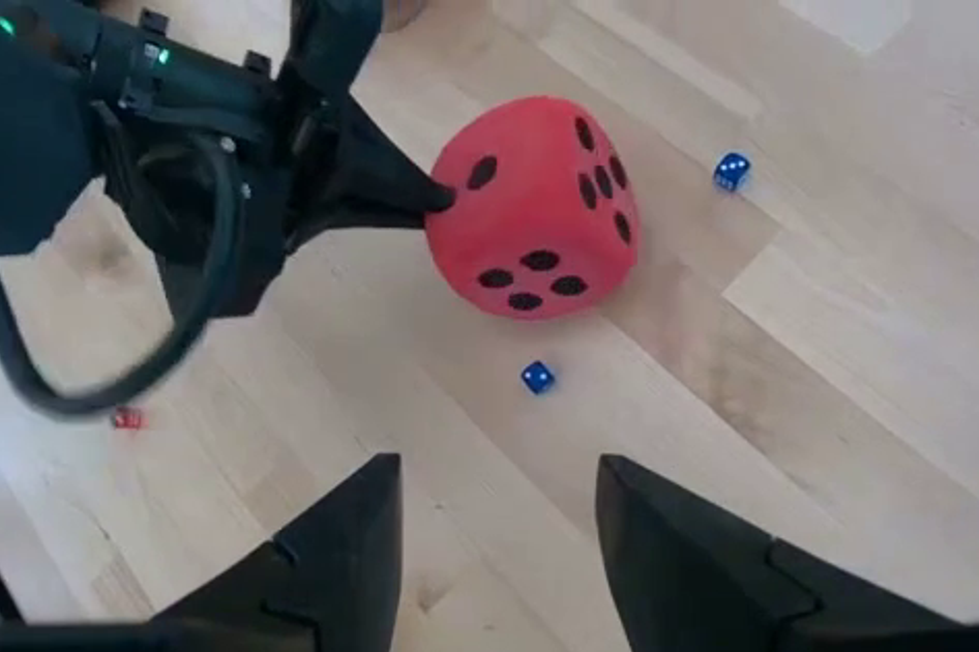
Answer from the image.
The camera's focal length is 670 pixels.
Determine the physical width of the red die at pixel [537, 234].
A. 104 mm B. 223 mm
A. 104 mm
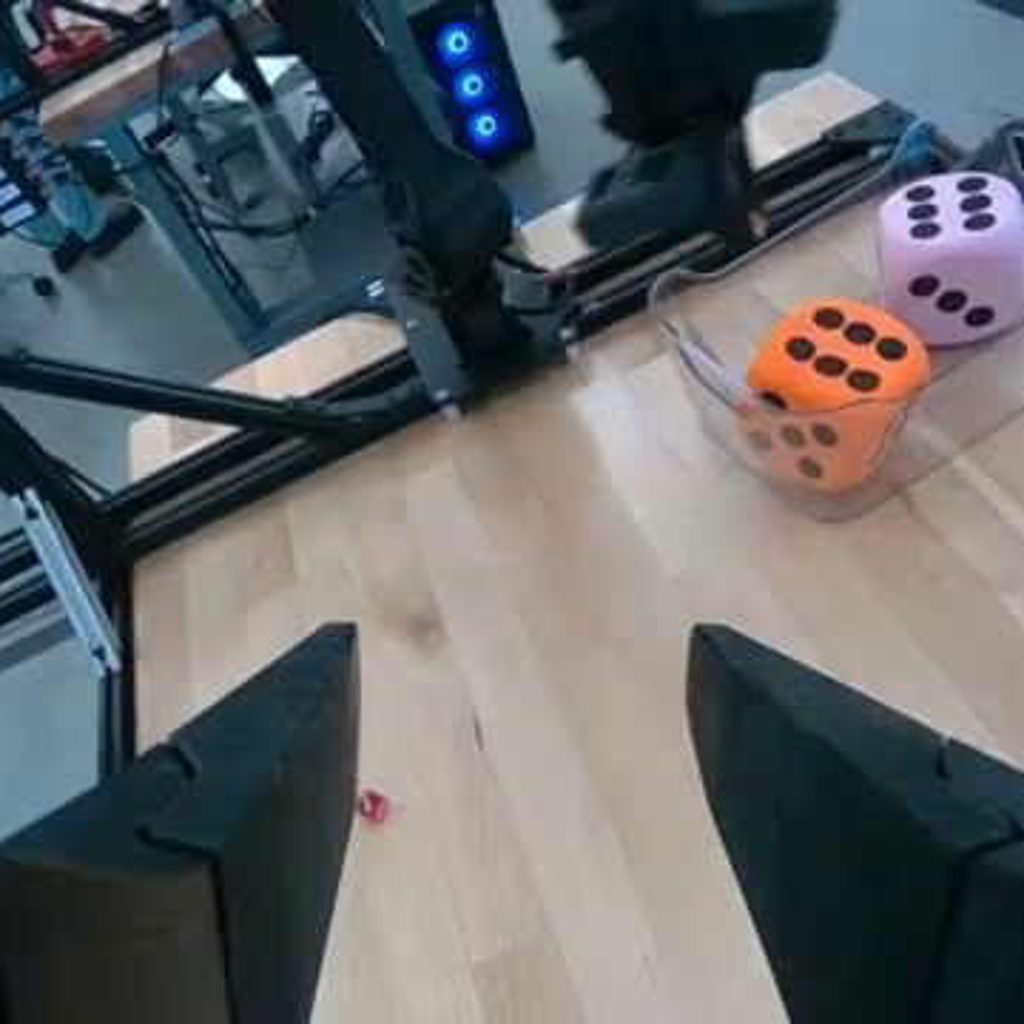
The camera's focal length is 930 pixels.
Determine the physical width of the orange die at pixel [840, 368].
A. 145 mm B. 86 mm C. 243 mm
B. 86 mm
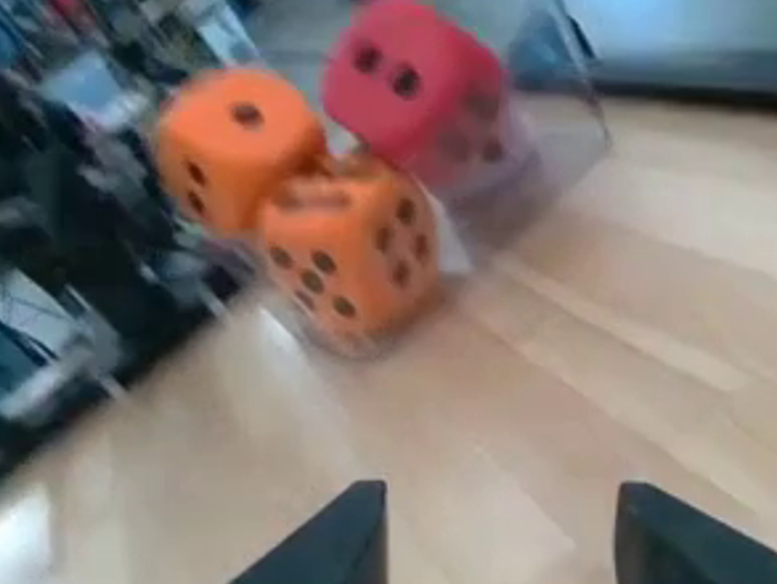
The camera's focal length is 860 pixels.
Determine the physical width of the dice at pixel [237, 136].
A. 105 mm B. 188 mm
A. 105 mm
